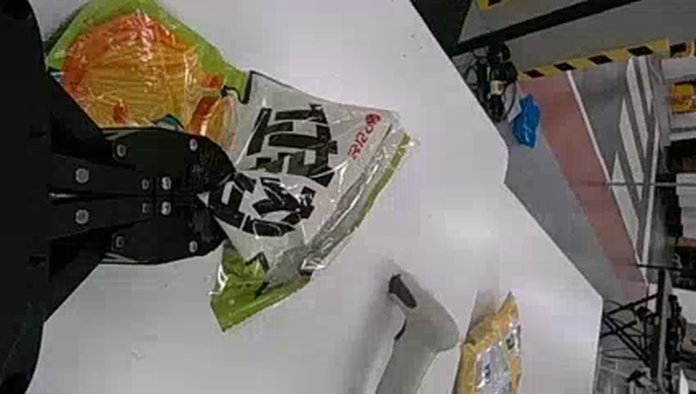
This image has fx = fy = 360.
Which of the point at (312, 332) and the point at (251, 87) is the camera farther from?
point at (312, 332)

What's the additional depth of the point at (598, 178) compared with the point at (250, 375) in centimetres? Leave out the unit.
392

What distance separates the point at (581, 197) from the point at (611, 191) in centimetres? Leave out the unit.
144

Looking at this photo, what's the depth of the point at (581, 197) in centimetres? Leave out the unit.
374

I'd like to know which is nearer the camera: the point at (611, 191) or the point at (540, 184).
point at (540, 184)

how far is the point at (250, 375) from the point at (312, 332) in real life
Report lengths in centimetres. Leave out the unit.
7

